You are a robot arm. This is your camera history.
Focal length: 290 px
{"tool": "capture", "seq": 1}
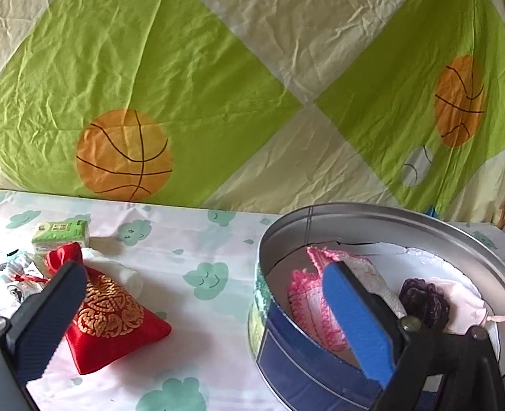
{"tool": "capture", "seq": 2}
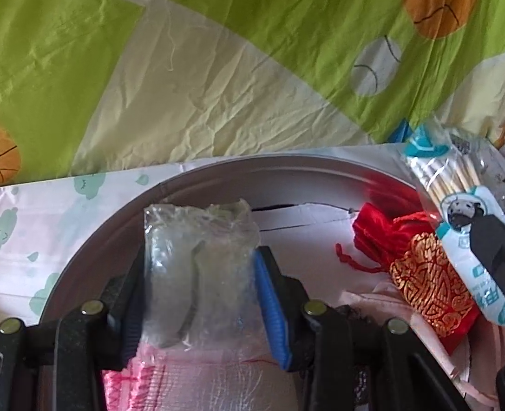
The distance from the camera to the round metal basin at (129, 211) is 17 cm.
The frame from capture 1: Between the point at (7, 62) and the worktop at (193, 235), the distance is 40 cm.
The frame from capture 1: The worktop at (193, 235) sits 36 cm from the camera.
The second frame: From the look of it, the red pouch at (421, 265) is 15 cm from the camera.
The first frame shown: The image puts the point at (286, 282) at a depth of 28 cm.
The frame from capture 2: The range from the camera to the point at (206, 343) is 10 cm.
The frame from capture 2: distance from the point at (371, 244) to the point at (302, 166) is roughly 8 cm
